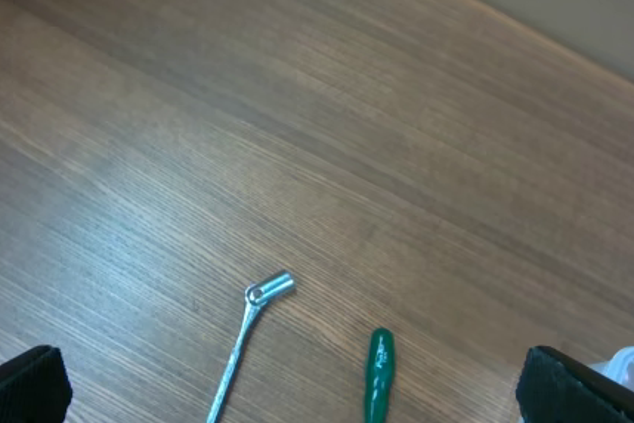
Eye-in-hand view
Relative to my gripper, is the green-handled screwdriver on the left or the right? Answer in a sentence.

In this image, the green-handled screwdriver sits on the gripper's right.

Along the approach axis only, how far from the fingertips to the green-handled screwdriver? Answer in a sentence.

The gripper's remaining advance to be level with the green-handled screwdriver is 17.6 cm.

